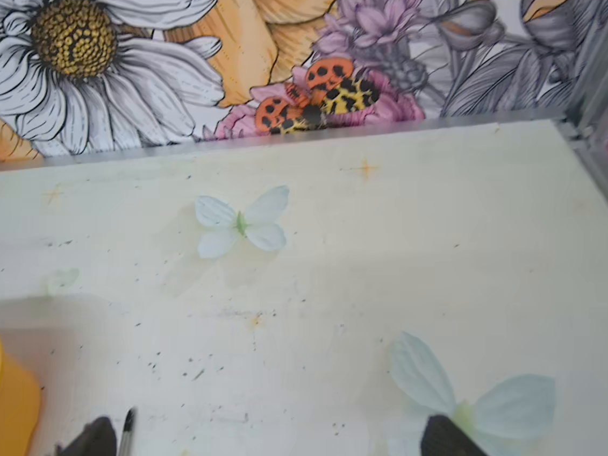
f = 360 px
**How far must the arm move sideways so the gripper is aligned with the bin seen at <18, 408>?
Options: left by 6.8 in | right by 6.8 in**
left by 6.8 in

**How far in front of the end effector tip, along its axis, is the bin seen at <18, 408>?
Options: 9.1 in | 19.1 in | 4.3 in**
4.3 in

